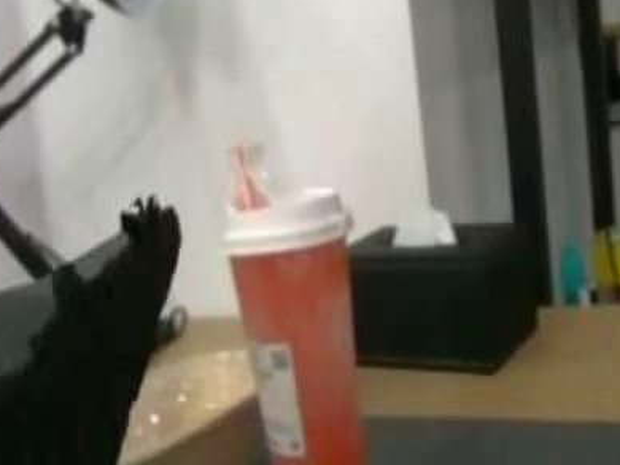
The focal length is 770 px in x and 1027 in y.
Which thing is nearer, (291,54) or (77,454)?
(77,454)

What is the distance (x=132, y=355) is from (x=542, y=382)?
0.676 m

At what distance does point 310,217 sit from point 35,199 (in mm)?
982

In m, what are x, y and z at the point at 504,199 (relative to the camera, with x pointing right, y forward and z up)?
(0.307, 1.182, 0.038)

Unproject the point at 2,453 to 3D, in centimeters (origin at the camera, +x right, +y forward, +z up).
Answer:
(-3.0, 8.3, -1.7)

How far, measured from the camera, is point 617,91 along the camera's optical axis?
2003 mm

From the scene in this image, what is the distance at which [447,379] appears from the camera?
0.787 meters

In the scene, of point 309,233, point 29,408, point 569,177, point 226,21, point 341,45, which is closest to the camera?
point 29,408

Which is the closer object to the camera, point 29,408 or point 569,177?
point 29,408

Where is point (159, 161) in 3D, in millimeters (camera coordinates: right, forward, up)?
(-222, 1229, 81)

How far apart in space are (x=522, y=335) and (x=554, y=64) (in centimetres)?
60.9

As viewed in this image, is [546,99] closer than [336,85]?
No

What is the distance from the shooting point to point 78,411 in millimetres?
95

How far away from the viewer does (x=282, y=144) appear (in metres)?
1.103

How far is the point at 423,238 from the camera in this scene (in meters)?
0.867

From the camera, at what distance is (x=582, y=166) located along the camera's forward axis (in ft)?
4.792

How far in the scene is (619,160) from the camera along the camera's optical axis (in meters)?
1.851

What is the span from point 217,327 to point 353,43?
35.6cm

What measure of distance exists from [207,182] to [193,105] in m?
0.087

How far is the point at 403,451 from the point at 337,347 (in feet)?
0.598

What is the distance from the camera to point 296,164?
1096mm

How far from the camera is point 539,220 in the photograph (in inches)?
41.84

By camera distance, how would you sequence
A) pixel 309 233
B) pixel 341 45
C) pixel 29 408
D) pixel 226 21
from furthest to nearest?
pixel 226 21 → pixel 341 45 → pixel 309 233 → pixel 29 408
